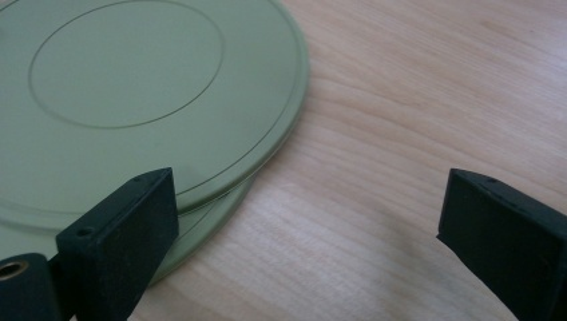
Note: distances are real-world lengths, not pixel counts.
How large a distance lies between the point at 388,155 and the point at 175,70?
97mm

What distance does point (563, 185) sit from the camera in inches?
5.00

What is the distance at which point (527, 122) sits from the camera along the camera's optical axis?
5.63 inches

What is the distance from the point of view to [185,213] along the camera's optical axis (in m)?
0.105

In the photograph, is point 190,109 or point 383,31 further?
point 383,31

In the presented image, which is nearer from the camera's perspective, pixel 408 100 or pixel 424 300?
pixel 424 300

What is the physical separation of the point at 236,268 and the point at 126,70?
0.087m

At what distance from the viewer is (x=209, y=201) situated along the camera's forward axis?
0.366ft

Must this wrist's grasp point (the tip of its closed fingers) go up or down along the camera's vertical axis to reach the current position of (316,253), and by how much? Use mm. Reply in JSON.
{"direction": "down", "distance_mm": 29}

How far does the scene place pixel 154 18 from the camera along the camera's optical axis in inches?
5.60

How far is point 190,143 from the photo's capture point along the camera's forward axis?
0.104 metres

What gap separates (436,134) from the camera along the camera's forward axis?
0.137 m

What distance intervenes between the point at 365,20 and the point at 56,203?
0.178 m

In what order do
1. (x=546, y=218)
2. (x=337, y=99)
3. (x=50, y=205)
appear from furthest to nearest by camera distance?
(x=337, y=99) > (x=50, y=205) > (x=546, y=218)

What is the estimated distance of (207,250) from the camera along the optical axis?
0.108 m

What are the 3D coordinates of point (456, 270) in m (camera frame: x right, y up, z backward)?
(0.065, -0.042, -0.108)

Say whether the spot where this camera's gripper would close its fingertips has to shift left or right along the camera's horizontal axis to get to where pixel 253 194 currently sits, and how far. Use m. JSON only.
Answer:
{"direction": "left", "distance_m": 0.021}

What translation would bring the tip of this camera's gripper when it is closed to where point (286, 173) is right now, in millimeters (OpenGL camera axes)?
(-7, 1, -12)

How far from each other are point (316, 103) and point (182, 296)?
101mm

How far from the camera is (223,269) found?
10.5 centimetres

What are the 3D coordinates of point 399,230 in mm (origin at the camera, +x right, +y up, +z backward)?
(46, -28, -115)

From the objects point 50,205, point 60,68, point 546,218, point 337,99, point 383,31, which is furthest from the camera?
point 383,31

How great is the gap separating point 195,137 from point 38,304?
0.216 feet

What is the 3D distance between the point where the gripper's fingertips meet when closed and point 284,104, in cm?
3.2

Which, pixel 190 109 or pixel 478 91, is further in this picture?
pixel 478 91

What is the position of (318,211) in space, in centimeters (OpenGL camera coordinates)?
(1.4, -2.1, -11.7)
